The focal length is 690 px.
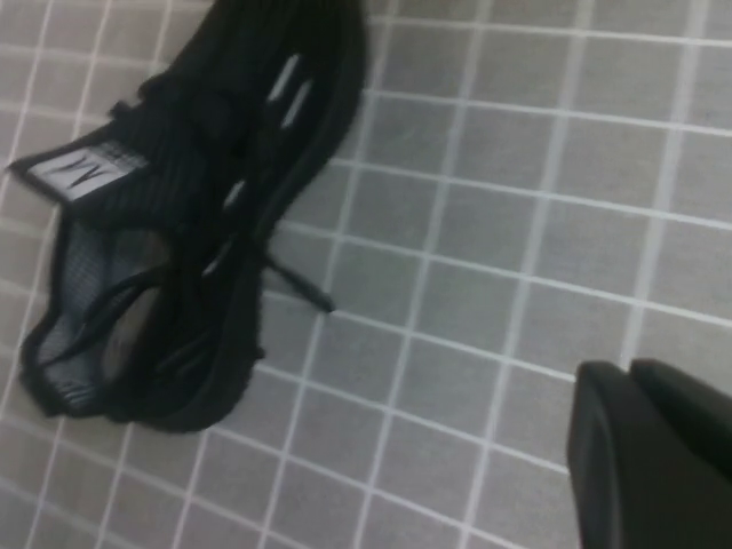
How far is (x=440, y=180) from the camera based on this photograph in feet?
1.097

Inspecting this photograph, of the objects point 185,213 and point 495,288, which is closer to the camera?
point 495,288

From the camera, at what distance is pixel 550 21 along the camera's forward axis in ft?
1.066

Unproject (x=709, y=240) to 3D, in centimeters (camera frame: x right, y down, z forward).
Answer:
(14.5, -1.7, 28.6)

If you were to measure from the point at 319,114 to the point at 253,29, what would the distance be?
0.063 meters

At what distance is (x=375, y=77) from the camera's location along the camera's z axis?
356 millimetres

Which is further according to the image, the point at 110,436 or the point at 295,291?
the point at 110,436

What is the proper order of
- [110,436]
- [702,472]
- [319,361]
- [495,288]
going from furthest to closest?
[110,436], [319,361], [495,288], [702,472]

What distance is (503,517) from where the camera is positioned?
303 millimetres

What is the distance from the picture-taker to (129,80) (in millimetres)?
421

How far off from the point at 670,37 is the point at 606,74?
0.098ft

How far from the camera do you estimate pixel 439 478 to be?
316 millimetres

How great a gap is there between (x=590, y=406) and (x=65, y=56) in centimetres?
43.9

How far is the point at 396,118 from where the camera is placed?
34.8 cm

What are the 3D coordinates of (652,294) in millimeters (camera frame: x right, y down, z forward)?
(124, 5, 291)

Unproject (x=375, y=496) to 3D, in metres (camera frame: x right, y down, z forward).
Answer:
(0.009, 0.101, 0.326)

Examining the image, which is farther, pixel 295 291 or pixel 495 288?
pixel 295 291

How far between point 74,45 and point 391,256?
0.263 metres

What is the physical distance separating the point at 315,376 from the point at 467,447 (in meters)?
0.083

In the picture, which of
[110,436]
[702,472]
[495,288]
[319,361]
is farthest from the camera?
[110,436]

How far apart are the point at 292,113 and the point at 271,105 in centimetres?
1.2

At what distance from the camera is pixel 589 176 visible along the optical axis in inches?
12.12

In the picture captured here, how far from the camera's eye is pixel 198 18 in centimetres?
40.7
